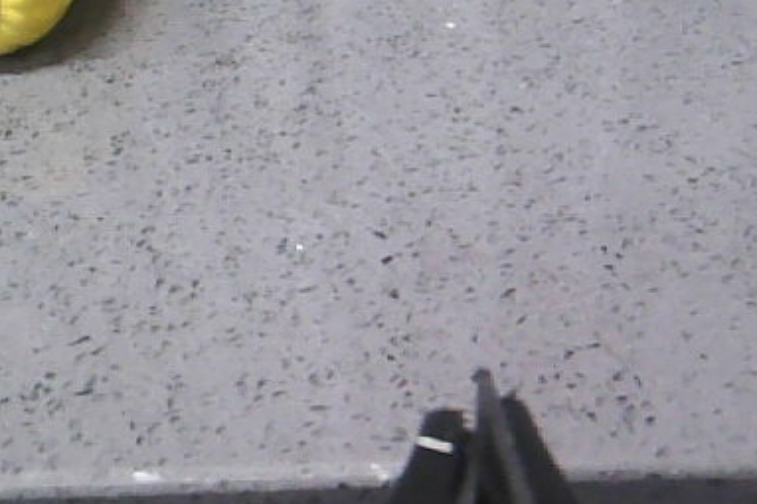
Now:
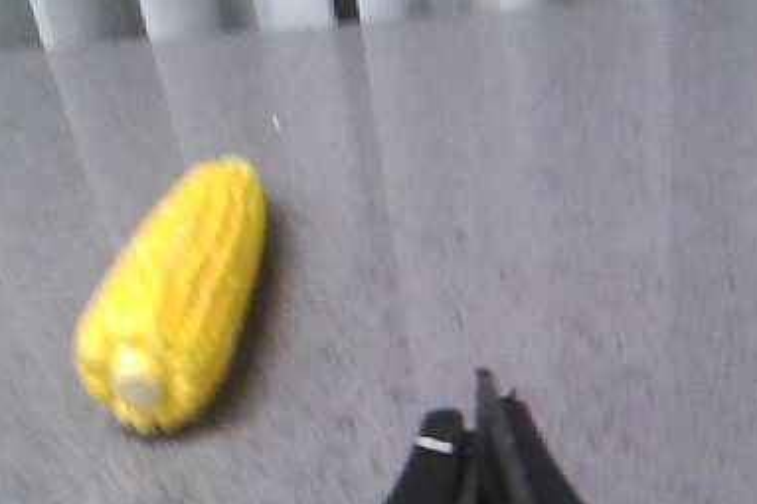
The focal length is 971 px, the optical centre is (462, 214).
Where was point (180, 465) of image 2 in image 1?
[9, 92]
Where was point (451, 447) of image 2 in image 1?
on the gripper
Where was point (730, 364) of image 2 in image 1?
[700, 17]
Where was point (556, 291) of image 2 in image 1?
out of view
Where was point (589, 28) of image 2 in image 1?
out of view
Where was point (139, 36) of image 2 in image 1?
out of view
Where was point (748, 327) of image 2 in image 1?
out of view
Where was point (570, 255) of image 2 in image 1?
out of view
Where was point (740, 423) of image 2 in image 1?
[709, 71]
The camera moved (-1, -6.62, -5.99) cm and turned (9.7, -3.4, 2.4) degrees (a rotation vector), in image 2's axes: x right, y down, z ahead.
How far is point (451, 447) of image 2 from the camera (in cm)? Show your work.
Same point in image 1: it moves with the camera, so can't triangulate
Estimated depth: about 10.0 cm
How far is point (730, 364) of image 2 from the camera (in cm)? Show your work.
Same point in image 1: (700, 17)
Lens distortion: small
With the camera's turn undone = (700, 17) rotated by (-9.7, 3.4, -2.4) degrees = (752, 171)
Shift in y = 171 - 364 = -193 px
Pixels from centre = 171 - 214 = -43 px
Depth = (focal length * move down - pixels from centre * move ahead) / shift = (971 * (-6.62) - (-43) * (-5.99)) / (-193) = (-6428.02 - 257.57) / (-193) = -6685.59 / (-193) = 34.6 cm
